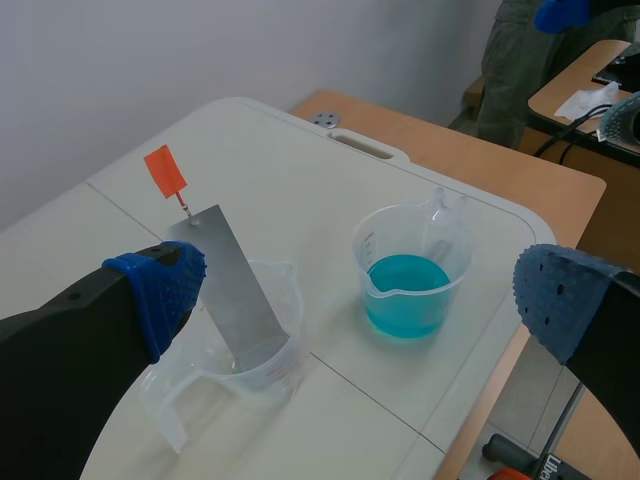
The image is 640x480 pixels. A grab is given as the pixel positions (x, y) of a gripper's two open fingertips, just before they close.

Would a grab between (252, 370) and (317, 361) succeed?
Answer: No

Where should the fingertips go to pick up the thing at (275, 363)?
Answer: [[237, 362], [250, 397]]

